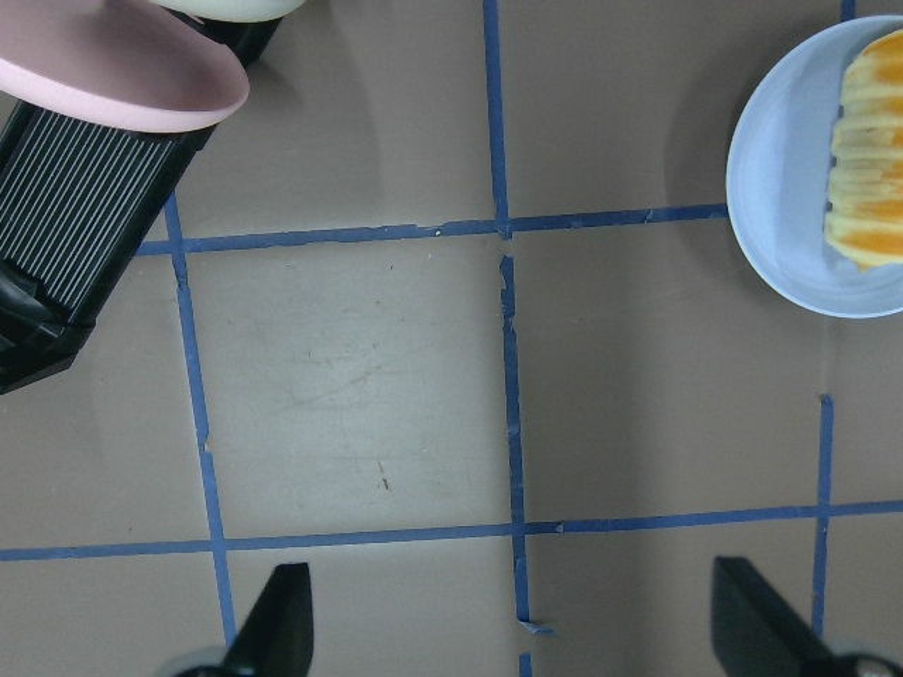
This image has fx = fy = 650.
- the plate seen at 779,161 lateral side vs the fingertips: right
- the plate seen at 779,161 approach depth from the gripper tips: 326 millimetres
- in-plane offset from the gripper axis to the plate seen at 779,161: 216 millimetres right, 150 millimetres up
